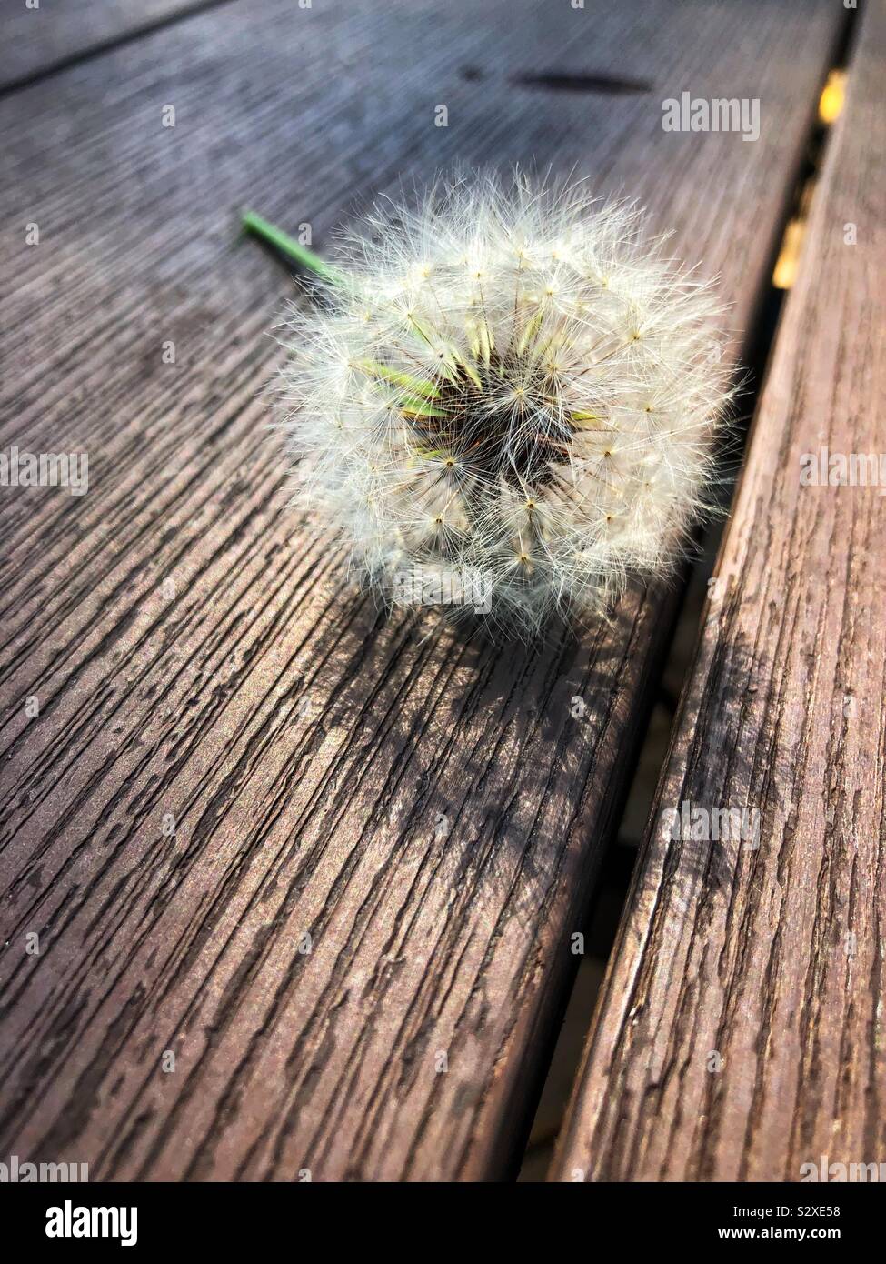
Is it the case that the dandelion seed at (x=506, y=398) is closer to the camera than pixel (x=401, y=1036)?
no
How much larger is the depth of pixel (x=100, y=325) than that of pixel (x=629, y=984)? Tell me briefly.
About 2.0 in further away.
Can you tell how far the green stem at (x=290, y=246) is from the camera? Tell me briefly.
Roughly 5.5 in.
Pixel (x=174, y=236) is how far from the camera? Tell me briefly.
Estimated at 5.7 in.
